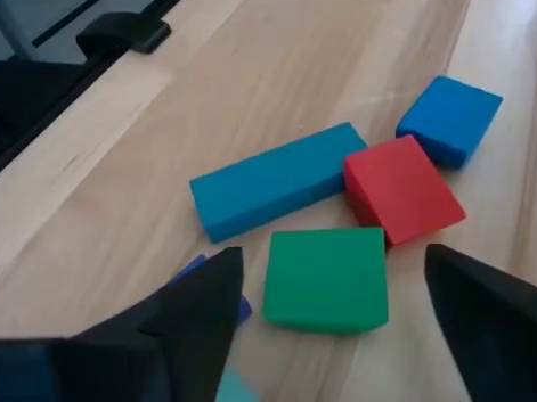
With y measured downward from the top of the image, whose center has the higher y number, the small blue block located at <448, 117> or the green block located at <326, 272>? the green block
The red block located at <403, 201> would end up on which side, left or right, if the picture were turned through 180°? left
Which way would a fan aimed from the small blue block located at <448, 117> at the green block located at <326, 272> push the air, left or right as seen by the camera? left
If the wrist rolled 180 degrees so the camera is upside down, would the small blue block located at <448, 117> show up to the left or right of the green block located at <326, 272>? left
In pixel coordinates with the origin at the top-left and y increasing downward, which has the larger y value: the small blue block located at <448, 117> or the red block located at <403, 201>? the red block
